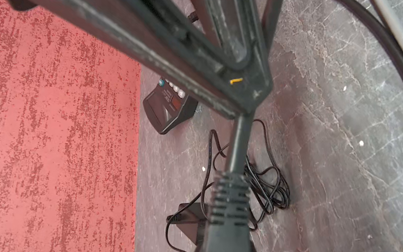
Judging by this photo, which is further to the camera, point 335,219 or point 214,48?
point 335,219

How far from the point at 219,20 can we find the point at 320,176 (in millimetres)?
144

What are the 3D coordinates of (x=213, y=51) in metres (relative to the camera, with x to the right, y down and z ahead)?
(0.004, -0.020, 0.069)

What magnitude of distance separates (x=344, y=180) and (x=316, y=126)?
1.68 inches

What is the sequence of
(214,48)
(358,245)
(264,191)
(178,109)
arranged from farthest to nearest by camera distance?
(178,109)
(264,191)
(358,245)
(214,48)

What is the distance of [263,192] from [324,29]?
13.8 cm

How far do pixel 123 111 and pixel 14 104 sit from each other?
204 millimetres

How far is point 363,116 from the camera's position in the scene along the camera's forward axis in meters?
0.15

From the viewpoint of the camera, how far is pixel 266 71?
0.08 m

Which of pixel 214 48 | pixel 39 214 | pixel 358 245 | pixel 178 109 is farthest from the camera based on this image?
pixel 39 214

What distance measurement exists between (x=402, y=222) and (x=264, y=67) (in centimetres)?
12.7

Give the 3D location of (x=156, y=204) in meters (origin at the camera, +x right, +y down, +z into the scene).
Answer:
(-0.077, 0.128, 0.449)

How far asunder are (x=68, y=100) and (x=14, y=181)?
0.17 m

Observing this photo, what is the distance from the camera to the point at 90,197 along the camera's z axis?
53.4 centimetres

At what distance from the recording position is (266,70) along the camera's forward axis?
0.263 feet

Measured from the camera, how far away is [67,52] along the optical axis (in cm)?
59.7

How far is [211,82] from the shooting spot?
0.07m

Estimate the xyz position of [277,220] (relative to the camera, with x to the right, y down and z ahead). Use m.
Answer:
(0.066, 0.075, 0.210)

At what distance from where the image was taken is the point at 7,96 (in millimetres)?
513

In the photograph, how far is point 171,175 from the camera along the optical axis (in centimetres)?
41.1

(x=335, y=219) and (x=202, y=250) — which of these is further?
(x=335, y=219)

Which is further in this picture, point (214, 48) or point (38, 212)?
point (38, 212)

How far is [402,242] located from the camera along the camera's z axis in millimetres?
131
